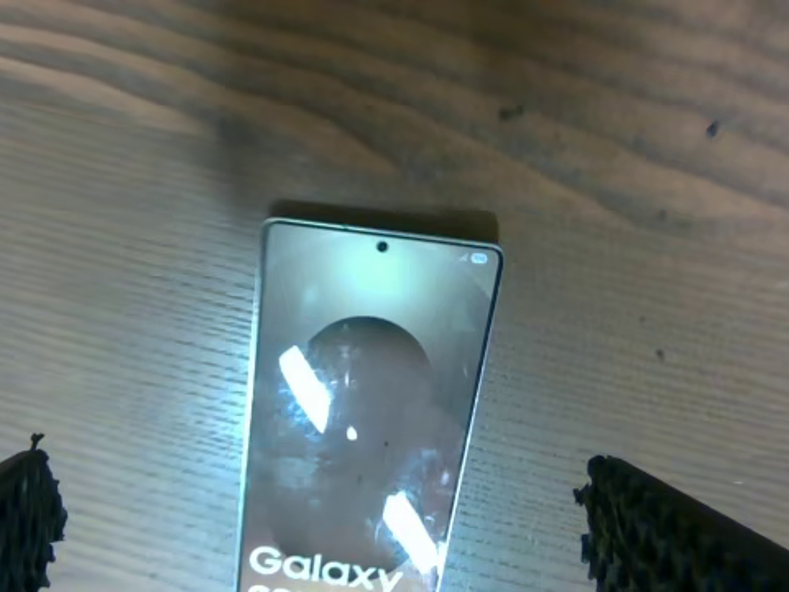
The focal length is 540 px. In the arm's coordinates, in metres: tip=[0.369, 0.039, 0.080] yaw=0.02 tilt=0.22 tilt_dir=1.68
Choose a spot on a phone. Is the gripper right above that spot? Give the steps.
Phone: at (375, 296)
Spot straight below the gripper: (338, 338)
Offset right in the picture ≈ 0.011 m
Offset up in the picture ≈ 0.014 m
Picture right, in the arm's axes = (cos(yaw), sin(yaw)) = (cos(0.02), sin(0.02)) = (1.000, 0.020)
Picture up, in the arm's axes = (-sin(yaw), cos(yaw)) = (-0.020, 1.000)
Move = offset right * picture right + offset up * picture up = 0.011 * (1.000, 0.020) + 0.014 * (-0.020, 1.000) = (0.011, 0.014) m
New position = tip + move = (0.369, 0.039) + (0.011, 0.014) = (0.380, 0.053) m
Distance to move = sqrt(0.011^2 + 0.014^2) = 0.018 m
Lined up (within 0.02 m)? 0.018 < 0.02, so yes
